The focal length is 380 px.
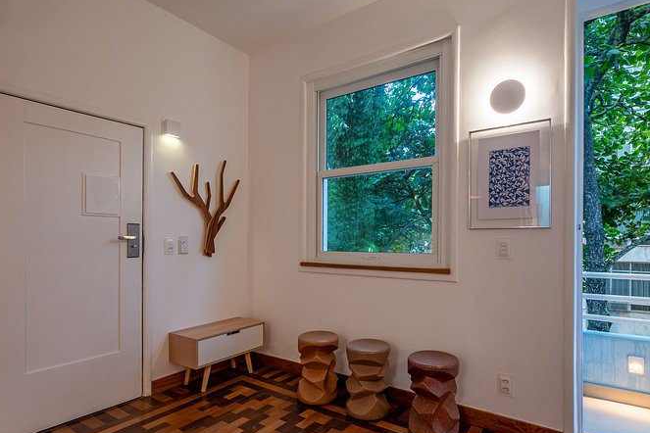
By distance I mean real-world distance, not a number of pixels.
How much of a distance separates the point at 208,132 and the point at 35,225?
1408 millimetres

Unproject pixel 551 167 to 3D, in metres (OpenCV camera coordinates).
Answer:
(1.23, -0.27, 1.98)

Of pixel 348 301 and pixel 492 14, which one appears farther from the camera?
pixel 348 301

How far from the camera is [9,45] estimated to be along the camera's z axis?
222cm

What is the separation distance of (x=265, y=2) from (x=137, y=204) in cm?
170

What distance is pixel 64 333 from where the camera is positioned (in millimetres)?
2361

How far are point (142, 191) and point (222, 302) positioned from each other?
3.70ft

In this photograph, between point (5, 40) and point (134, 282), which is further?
point (134, 282)

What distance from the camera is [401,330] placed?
2.51 m

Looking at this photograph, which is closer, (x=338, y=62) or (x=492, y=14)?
(x=492, y=14)

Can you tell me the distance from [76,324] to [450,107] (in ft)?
8.91

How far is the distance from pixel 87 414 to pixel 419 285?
2.25 metres

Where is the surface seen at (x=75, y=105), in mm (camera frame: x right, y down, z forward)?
(-1531, -681, 2454)

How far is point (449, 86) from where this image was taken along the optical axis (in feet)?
7.95

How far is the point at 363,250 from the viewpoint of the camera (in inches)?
113

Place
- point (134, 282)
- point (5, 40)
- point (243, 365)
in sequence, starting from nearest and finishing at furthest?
point (5, 40), point (134, 282), point (243, 365)

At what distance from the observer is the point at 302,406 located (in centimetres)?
251

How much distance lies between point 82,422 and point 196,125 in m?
2.19

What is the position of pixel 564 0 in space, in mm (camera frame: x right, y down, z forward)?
(1273, -1145, 1976)

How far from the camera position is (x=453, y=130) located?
234 cm

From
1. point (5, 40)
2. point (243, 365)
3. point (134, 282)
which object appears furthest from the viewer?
point (243, 365)

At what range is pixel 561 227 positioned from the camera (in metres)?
1.94

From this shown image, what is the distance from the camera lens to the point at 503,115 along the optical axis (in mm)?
2160
